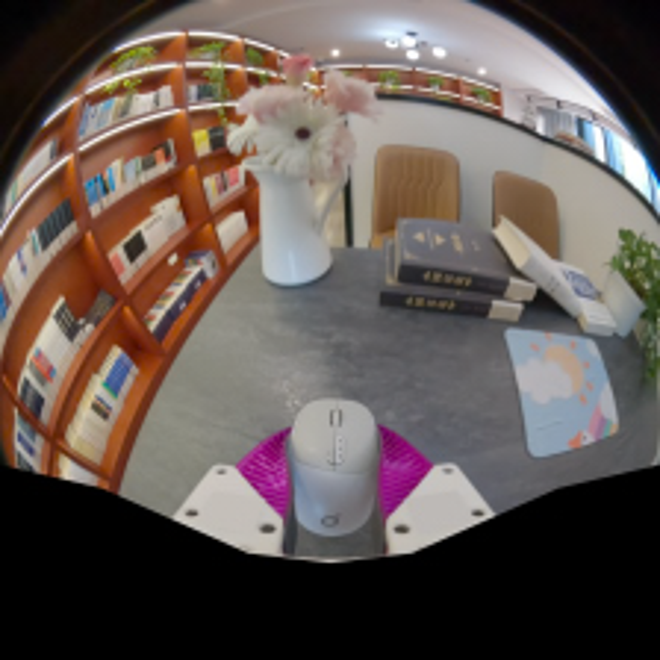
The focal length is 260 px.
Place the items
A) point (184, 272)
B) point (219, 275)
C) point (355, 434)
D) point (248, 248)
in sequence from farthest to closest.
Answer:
point (248, 248) > point (219, 275) > point (184, 272) > point (355, 434)

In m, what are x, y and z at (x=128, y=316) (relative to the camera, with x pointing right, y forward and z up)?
(-1.036, 1.008, 0.064)

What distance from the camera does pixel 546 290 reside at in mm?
311

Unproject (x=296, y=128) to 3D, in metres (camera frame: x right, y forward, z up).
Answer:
(-0.042, 0.236, 0.241)

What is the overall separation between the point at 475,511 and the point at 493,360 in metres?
0.288

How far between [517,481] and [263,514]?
271 mm

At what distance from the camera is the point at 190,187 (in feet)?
4.203

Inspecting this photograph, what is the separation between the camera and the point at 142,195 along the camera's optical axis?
110.1 cm

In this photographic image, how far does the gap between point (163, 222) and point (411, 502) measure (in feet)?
5.609

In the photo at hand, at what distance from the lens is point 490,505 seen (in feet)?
0.564

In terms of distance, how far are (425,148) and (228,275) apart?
5.165ft

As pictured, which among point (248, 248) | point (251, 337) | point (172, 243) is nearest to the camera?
point (251, 337)

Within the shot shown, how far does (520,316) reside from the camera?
344 mm

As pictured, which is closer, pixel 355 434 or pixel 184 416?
pixel 355 434

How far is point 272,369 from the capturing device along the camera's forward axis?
31.6 centimetres

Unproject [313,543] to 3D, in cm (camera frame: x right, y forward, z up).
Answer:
(-1.6, 17.3, -19.7)

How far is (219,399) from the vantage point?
28.9 centimetres

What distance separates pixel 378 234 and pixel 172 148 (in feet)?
4.573

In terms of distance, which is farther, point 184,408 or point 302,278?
point 302,278

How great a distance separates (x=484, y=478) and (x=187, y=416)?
350 millimetres

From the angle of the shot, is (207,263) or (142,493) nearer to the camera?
(142,493)

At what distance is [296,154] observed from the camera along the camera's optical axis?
25.2cm

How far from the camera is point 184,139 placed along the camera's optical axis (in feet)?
3.403
